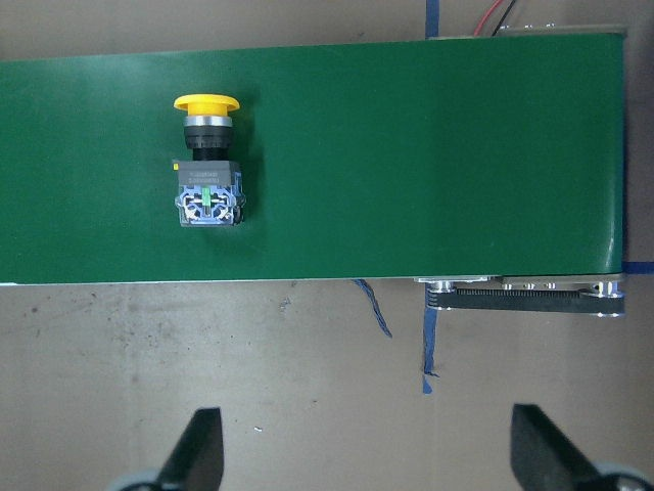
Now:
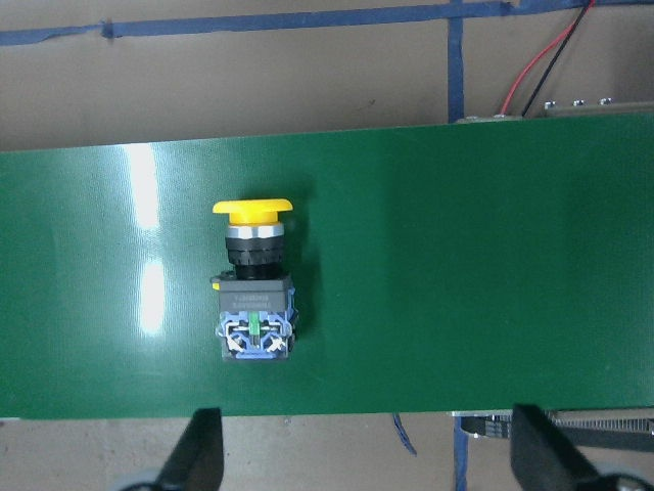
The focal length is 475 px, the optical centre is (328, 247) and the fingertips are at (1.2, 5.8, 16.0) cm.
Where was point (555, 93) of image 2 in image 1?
[520, 21]
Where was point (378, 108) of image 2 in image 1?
[366, 39]
